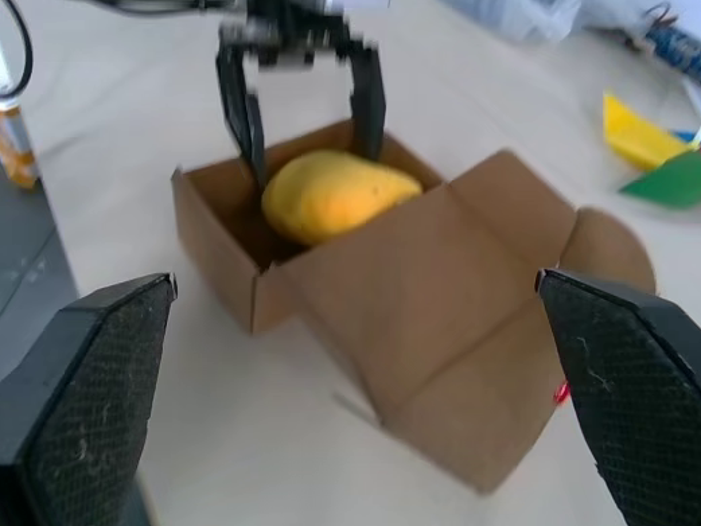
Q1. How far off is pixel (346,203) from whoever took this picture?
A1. around 292mm

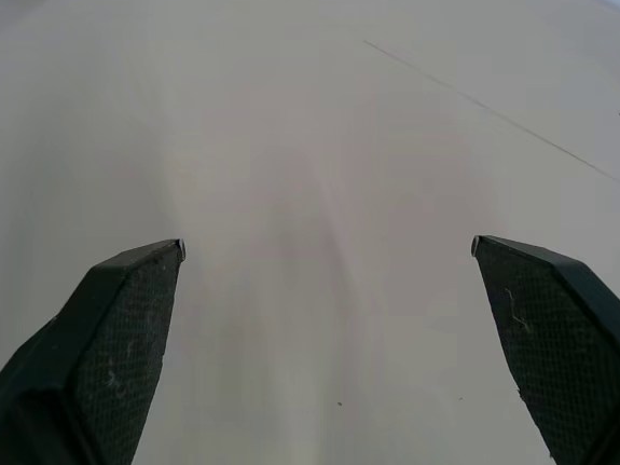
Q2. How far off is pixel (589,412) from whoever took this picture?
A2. around 63mm

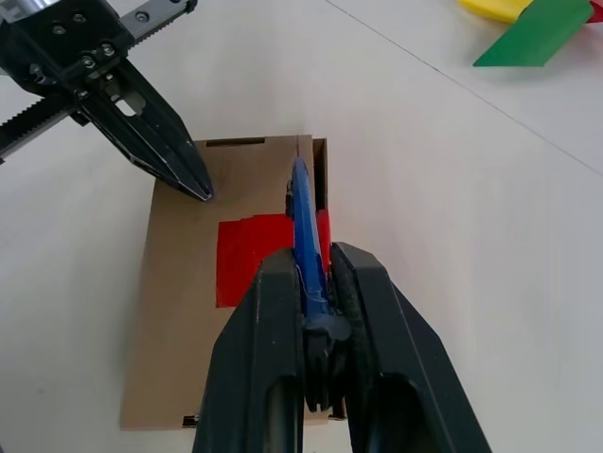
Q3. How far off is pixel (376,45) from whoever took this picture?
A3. around 330mm

